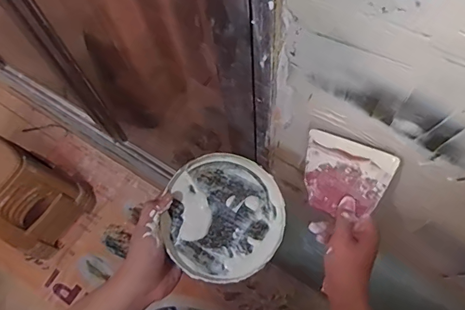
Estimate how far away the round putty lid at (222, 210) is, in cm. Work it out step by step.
Endpoints: (222, 152), (222, 284)
True size ~ 16.1 cm
Size in pixels = 284 - 152 = 132 px
Focal length ~ 400 px
Depth = focal length * true size / size in pixels = 400 * 16.1 / 132 = 48.8 cm
